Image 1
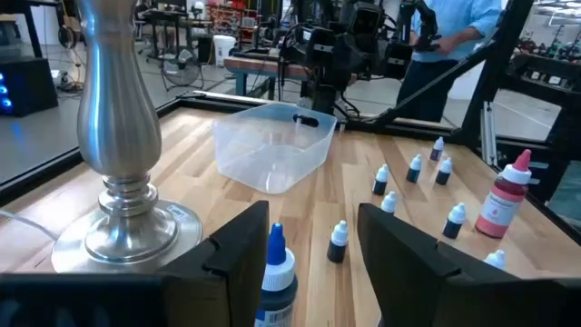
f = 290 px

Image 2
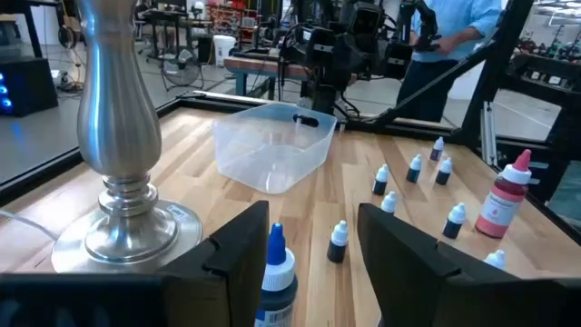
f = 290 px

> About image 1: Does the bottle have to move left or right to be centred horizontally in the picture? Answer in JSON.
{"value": "left"}
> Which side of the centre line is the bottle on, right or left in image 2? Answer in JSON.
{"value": "right"}
